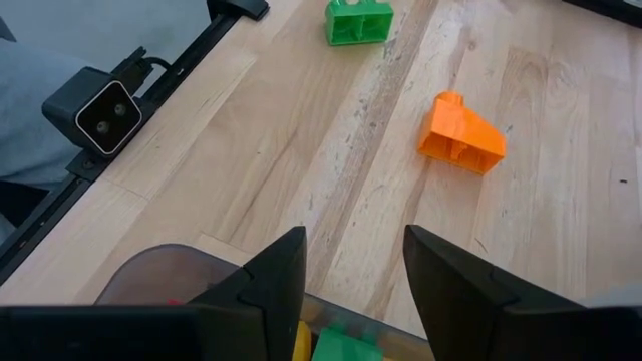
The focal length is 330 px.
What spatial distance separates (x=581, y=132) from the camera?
1.051ft

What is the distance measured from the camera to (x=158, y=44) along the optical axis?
4.551 ft

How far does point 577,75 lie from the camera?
35.9 cm

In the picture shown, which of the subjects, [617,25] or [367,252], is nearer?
[367,252]

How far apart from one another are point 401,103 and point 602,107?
22.3cm

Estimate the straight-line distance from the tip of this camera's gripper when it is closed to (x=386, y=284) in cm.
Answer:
13.8

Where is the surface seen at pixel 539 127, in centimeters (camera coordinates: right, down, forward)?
(21.3, -5.3, 31.7)

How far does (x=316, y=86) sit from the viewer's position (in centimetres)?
30.7

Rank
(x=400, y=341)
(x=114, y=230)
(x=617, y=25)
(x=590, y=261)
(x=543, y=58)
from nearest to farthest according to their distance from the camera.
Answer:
(x=400, y=341), (x=114, y=230), (x=590, y=261), (x=543, y=58), (x=617, y=25)

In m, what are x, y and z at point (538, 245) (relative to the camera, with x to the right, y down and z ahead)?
(0.173, 0.051, 0.259)

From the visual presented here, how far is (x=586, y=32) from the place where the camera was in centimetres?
39.6

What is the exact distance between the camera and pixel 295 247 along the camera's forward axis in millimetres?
86

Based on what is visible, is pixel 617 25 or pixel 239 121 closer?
pixel 239 121

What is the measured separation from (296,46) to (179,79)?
11.8 cm

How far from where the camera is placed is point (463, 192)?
0.274 meters

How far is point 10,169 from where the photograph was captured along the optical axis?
0.490 m

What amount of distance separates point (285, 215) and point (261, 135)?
7.4 centimetres

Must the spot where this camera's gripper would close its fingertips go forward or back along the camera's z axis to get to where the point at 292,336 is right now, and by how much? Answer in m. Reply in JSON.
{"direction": "back", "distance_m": 0.026}

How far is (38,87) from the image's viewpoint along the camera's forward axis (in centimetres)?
47.7

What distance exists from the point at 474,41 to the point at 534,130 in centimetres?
12.5

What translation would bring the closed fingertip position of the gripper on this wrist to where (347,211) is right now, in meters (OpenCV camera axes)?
(0.009, 0.004, 0.145)

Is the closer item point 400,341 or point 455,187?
point 400,341

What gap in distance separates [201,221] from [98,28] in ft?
5.258

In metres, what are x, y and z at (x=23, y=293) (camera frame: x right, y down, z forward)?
(-0.188, 0.070, 0.202)

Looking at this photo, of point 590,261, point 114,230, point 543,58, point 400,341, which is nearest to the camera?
point 400,341

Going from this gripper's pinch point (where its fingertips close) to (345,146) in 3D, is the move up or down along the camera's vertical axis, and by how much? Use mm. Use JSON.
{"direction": "up", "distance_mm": 49}

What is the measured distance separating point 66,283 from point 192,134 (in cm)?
13.4
